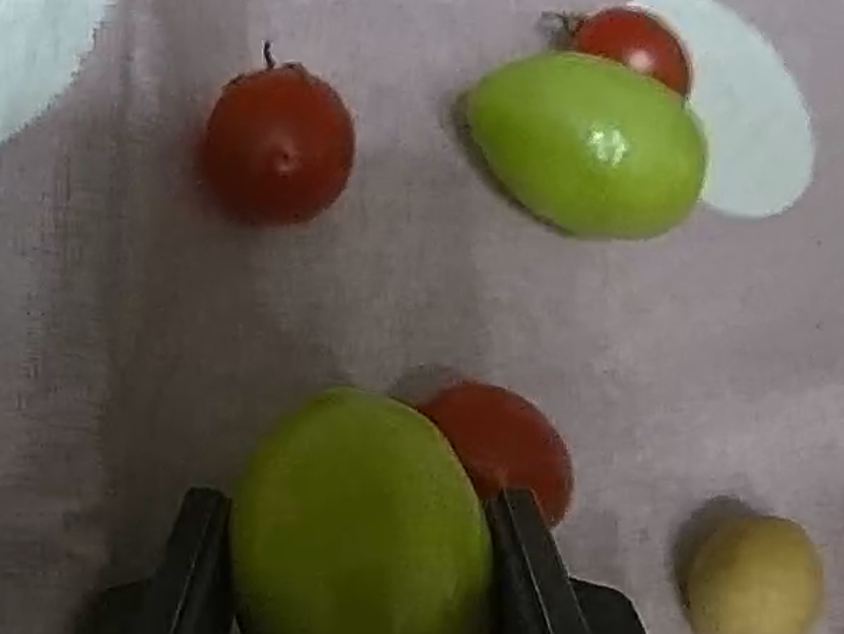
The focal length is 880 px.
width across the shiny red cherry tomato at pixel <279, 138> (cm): 2.7
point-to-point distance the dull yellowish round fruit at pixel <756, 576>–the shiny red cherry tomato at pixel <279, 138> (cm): 11.5
